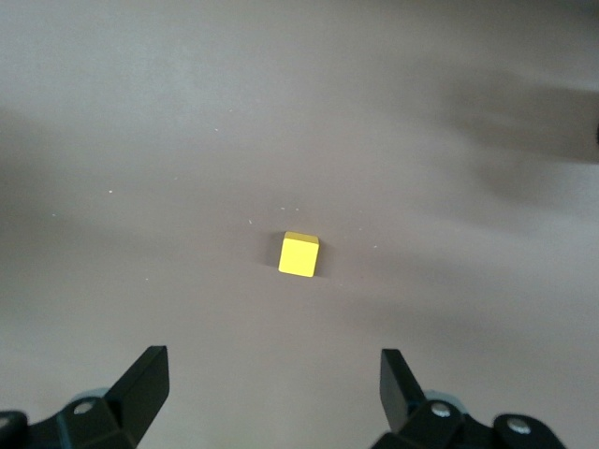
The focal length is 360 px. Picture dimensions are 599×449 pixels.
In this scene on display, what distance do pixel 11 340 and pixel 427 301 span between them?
69.3cm

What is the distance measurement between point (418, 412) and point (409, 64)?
491mm

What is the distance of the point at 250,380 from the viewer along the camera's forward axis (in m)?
0.601

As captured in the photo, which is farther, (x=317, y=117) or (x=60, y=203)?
(x=60, y=203)

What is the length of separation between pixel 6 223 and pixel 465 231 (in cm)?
71.2

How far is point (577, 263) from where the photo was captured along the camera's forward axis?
53.6 cm

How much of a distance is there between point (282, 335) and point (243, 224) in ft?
0.621

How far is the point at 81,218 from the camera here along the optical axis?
56.0cm

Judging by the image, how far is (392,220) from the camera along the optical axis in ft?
1.762

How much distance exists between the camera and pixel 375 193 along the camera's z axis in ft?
1.740

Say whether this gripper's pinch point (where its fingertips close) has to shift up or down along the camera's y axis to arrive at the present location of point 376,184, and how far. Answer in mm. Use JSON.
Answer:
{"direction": "up", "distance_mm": 120}

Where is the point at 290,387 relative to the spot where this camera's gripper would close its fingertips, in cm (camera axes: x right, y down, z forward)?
(-0.8, 21.0, 43.6)

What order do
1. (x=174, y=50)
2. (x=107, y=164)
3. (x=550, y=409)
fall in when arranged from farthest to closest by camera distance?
1. (x=550, y=409)
2. (x=107, y=164)
3. (x=174, y=50)

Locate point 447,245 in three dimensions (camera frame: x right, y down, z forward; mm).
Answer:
(218, 29, 541)

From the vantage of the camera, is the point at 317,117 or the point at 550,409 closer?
the point at 317,117

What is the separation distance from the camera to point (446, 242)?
54.0cm

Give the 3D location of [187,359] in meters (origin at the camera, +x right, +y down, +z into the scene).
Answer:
(-0.190, 0.223, 0.599)

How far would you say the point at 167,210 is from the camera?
55.1 centimetres

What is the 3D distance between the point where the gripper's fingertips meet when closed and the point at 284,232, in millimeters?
389

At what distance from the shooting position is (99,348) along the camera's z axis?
0.604m

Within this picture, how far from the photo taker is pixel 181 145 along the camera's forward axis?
53.0 cm

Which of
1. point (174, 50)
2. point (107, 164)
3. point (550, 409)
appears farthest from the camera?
point (550, 409)

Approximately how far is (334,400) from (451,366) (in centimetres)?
19.9

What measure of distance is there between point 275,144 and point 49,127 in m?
0.341

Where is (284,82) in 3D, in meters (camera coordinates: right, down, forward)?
(-0.024, -0.201, 0.506)

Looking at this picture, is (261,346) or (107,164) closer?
(107,164)

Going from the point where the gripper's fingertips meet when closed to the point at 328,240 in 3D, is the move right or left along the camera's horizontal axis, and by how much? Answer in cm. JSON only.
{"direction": "right", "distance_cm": 5.0}
